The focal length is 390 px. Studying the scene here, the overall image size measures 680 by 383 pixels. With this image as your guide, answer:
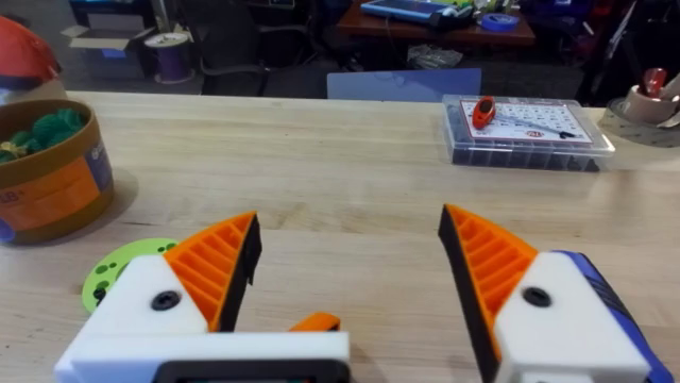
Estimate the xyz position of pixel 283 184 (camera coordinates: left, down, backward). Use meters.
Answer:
(0.074, -0.001, -0.466)

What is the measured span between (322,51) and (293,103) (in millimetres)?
1706

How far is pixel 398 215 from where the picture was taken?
424 mm

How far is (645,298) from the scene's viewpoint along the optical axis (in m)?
0.342

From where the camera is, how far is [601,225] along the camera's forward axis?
41.4 centimetres

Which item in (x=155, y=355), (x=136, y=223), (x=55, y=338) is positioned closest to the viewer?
(x=155, y=355)

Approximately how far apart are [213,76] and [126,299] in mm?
1551

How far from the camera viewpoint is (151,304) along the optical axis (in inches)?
4.42

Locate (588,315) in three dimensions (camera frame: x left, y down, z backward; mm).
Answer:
(-70, 37, -111)

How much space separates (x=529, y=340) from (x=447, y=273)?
26.6 cm

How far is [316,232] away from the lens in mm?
402

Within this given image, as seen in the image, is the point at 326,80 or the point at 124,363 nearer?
the point at 124,363

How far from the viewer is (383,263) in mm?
371

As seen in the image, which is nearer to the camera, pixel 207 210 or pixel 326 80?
pixel 207 210

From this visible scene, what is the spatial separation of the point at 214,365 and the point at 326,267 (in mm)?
282

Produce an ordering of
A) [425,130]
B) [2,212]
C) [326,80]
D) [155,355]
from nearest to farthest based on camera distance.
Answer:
[155,355], [2,212], [425,130], [326,80]

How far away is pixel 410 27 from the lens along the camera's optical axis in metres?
1.344

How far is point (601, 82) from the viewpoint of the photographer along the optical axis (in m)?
2.158

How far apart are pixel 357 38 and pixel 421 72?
0.302m

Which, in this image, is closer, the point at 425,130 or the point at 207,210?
the point at 207,210

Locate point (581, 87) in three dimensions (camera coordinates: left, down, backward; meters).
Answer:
(-1.439, -0.595, -2.355)

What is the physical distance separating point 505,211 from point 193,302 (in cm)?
38.8

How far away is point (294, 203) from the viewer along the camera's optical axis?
17.29 inches
